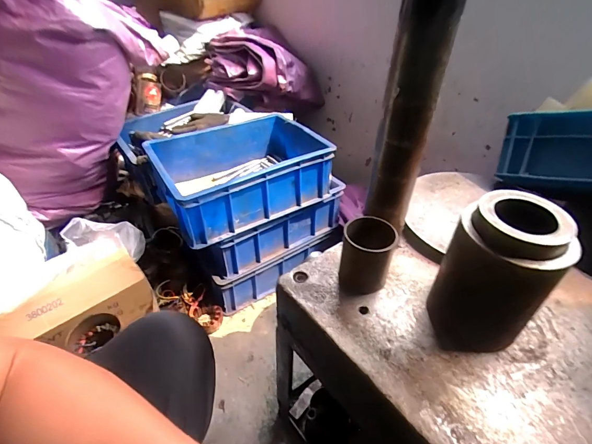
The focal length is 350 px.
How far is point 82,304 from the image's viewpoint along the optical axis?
730 millimetres

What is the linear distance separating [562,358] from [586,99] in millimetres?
481

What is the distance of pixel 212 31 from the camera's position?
1.155 metres

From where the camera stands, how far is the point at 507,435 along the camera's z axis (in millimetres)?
351

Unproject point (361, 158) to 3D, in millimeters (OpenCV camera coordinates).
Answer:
(261, -251, 1379)

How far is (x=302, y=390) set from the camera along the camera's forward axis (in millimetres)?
772

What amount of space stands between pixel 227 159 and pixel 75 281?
1.593ft

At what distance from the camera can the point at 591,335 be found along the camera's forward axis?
1.444 feet

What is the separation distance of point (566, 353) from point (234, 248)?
2.117ft

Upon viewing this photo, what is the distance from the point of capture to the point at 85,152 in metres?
0.895

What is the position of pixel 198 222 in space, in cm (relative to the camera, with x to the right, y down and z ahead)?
(-20.5, 0.1, 73.1)

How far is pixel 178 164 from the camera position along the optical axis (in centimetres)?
97.2

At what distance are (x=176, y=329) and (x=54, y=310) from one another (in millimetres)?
424

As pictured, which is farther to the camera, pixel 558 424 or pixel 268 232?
pixel 268 232

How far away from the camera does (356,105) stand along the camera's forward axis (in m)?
1.260

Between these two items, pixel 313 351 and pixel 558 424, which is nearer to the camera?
pixel 558 424

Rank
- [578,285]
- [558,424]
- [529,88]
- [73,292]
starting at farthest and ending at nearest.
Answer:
1. [529,88]
2. [73,292]
3. [578,285]
4. [558,424]

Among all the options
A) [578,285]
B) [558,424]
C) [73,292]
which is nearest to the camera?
[558,424]

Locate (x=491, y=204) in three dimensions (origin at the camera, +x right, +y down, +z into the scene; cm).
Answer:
(20.8, -1.8, 36.9)

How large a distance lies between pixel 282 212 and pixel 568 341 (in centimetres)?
58.9

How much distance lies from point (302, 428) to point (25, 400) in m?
0.570

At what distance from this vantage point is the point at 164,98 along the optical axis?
1.500 metres

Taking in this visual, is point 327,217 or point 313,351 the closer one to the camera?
point 313,351
